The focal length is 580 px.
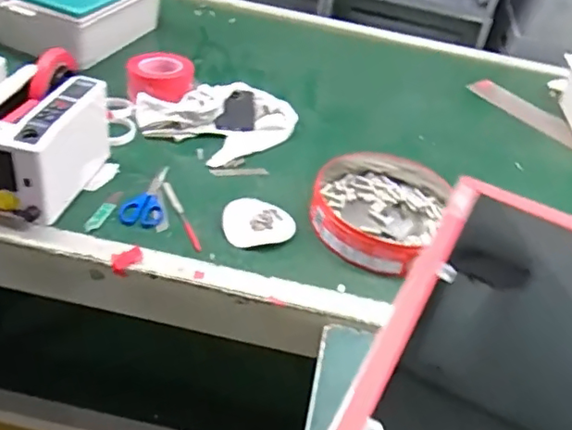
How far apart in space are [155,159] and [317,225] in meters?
0.33

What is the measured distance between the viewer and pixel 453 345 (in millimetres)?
663

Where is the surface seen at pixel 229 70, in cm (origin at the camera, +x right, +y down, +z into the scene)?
(-13.6, -34.7, 139.4)

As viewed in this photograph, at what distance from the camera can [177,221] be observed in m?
0.93

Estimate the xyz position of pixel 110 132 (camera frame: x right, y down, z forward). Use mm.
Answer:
(-325, -154, 1087)

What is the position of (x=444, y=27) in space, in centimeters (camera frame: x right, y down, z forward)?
(47.5, -56.1, 170.1)

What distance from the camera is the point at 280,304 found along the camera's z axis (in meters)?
0.82

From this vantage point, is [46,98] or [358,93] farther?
[358,93]

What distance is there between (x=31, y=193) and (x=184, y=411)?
40.98 inches

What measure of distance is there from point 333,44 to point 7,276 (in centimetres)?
99.2

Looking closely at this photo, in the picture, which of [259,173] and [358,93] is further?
[358,93]

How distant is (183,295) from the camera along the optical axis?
2.739 feet

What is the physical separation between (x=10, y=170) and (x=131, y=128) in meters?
0.31

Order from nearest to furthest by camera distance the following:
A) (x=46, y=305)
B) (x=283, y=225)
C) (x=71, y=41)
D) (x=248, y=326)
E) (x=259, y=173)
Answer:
(x=248, y=326) < (x=283, y=225) < (x=259, y=173) < (x=71, y=41) < (x=46, y=305)

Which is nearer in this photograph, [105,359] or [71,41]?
[71,41]

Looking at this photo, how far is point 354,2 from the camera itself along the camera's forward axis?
1.77 m

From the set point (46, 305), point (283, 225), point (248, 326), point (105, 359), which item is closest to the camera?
point (248, 326)

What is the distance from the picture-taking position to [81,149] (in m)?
0.99

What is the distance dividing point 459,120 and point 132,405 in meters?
1.20

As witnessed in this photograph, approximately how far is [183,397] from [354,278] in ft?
3.31

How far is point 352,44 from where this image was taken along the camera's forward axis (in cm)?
151.8

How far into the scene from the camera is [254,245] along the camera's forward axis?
906mm

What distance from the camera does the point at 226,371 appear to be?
162.1 centimetres
